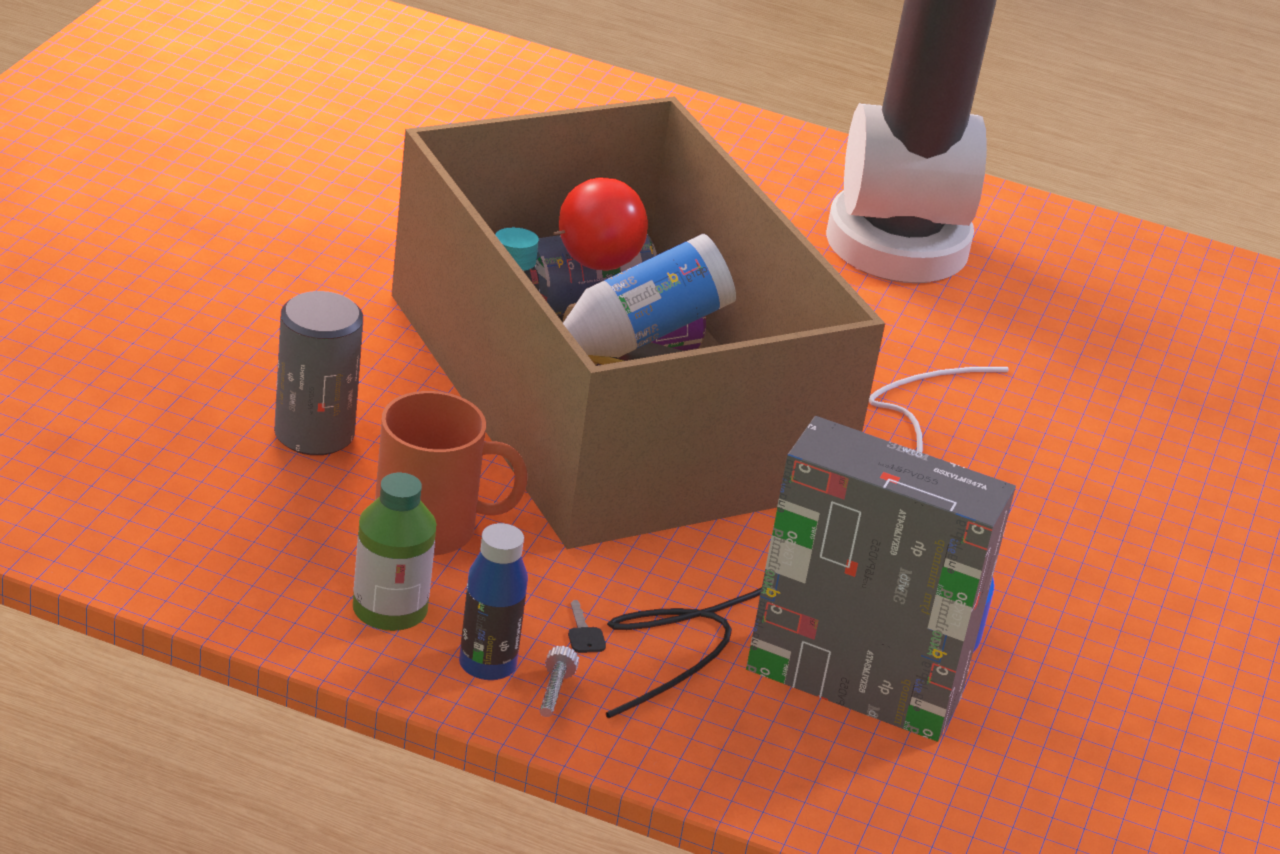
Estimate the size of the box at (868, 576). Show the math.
Real span ~ 16.0 cm
Edge pixels: (769, 551), (984, 606)
Span in pixels = sqrt((984 - 769)**2 + (606 - 551)**2) = 222 px
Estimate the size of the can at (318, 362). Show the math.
Real span ~ 13.4 cm
Edge pixels: (313, 455), (323, 291)
Span in pixels = sqrt((323 - 313)**2 + (455 - 291)**2) = 164 px
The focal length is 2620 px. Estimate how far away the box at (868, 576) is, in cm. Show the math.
Distance = focal length * real span / span in pixels = 2620 * 16.0 / 222 = 188.8 cm
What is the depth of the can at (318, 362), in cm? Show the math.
Distance = focal length * real span / span in pixels = 2620 * 13.4 / 164 = 214.1 cm
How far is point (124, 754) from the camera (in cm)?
314.5
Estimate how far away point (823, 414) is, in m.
2.116
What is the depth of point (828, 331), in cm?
206.6
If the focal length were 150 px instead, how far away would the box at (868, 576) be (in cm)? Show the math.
Distance = focal length * real span / span in pixels = 150 * 16.0 / 222 = 10.8 cm
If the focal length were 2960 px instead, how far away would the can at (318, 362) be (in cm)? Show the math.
Distance = focal length * real span / span in pixels = 2960 * 13.4 / 164 = 241.9 cm
